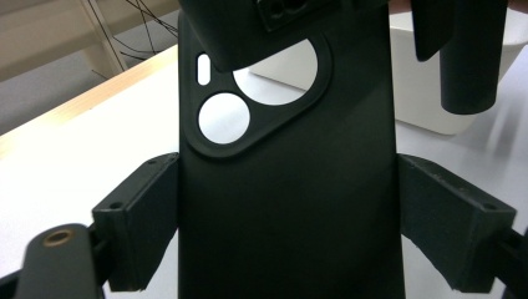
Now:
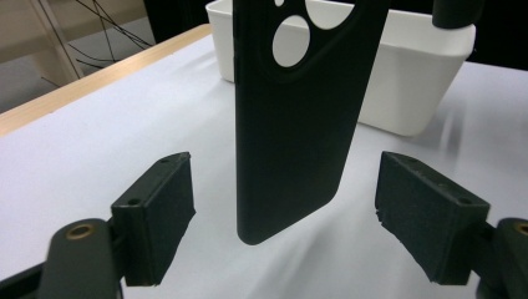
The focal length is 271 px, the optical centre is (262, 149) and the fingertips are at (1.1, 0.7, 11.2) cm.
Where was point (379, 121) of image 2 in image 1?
[416, 119]
